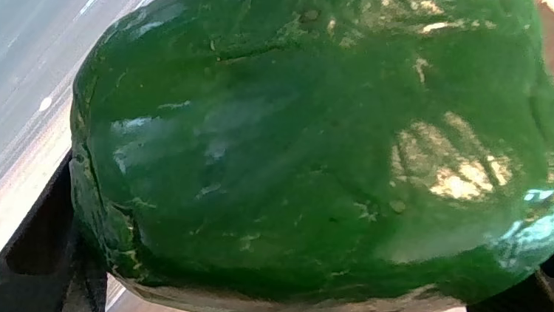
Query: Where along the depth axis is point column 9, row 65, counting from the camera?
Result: 11.7 inches from the camera.
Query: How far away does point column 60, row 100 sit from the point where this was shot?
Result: It's about 11.5 inches away.
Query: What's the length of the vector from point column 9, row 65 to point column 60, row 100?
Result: Best guess: 1.8 inches.
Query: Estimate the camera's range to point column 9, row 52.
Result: The depth is 11.8 inches.
